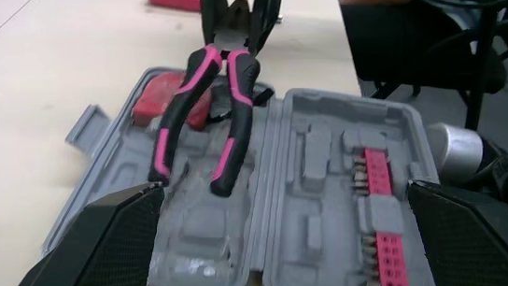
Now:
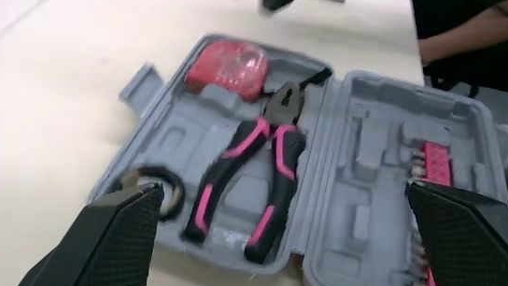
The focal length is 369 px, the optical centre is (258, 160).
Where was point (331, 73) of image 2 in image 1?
[272, 93]
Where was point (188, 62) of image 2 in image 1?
[133, 97]
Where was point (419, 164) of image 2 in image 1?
[361, 170]
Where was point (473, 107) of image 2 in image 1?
[404, 111]
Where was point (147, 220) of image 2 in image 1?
on the gripper
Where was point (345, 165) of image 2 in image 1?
[294, 179]
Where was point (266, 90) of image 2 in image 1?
[212, 116]
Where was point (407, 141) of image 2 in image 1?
[348, 149]
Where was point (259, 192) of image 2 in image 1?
[216, 217]
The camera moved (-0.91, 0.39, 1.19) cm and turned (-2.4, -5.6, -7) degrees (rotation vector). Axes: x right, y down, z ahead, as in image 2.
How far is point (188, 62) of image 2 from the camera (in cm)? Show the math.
In image 1: (133, 97)
Lens distortion: small
Without the rotation = (133, 97) rotated by (2.4, 5.6, 7) degrees = (180, 71)
Parallax in y = 71 − 62 = 9 px, too small to triangulate
Depth ≈ 30.0 cm
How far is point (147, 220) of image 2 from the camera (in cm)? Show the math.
In image 1: it moves with the camera, so can't triangulate
Depth ≈ 8.9 cm
